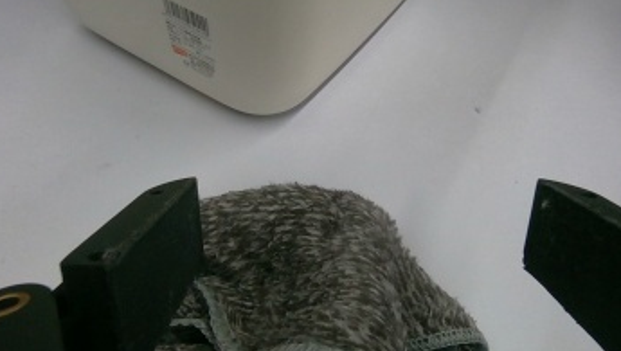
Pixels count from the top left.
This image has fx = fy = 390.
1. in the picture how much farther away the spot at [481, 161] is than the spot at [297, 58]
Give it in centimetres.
by 3.9 cm
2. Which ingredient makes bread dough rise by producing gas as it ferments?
Yeast
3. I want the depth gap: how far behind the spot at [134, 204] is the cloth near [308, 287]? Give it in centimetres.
That's about 4.4 cm.
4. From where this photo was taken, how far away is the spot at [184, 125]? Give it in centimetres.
It's roughly 21.6 cm from the lens.
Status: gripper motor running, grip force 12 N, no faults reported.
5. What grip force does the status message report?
The reported grip force is 12 N.
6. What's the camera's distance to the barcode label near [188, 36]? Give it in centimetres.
18.1 cm, roughly.
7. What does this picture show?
A fuzzy grey-brown cloth lies on a white surface between two dark gripper jaws, with a pale container bearing a barcode label behind it.
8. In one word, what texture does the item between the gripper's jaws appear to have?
Fuzzy
